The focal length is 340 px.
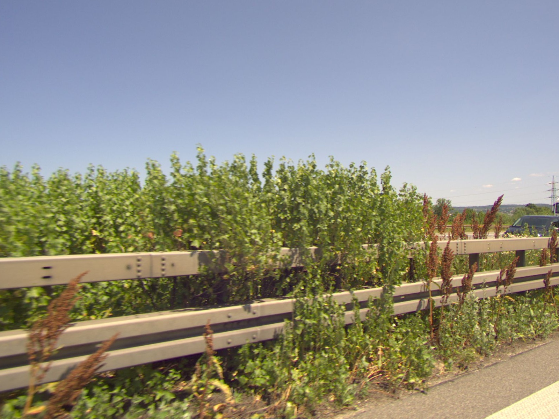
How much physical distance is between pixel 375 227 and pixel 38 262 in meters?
2.87

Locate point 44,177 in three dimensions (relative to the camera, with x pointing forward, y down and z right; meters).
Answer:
(3.60, -0.33, -2.49)

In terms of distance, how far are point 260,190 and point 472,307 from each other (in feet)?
9.27

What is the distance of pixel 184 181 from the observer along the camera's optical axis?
2.75m

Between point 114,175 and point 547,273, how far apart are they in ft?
22.2

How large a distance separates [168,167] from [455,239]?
3.94 meters

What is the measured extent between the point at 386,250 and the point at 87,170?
340 cm

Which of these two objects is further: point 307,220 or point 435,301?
point 435,301

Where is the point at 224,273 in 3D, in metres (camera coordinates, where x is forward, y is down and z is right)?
(2.74, 0.50, -0.44)

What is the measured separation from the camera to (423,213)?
171 inches

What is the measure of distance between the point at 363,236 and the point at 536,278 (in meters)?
3.00

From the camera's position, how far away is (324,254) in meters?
3.24

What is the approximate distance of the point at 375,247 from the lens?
3.84 m

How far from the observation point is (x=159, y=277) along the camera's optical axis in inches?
102

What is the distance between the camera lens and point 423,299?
12.4 feet

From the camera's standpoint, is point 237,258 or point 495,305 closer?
point 237,258

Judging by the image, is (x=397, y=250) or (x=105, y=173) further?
(x=105, y=173)

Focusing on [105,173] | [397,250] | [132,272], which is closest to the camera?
[132,272]

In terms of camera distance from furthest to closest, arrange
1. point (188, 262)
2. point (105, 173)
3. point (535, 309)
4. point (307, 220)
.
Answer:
point (535, 309) > point (105, 173) > point (307, 220) > point (188, 262)

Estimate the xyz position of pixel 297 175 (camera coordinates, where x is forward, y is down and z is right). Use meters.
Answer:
(3.25, -0.31, 0.17)

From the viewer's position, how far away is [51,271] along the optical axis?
224 centimetres

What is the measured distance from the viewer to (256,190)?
327 cm

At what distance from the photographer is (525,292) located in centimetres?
590
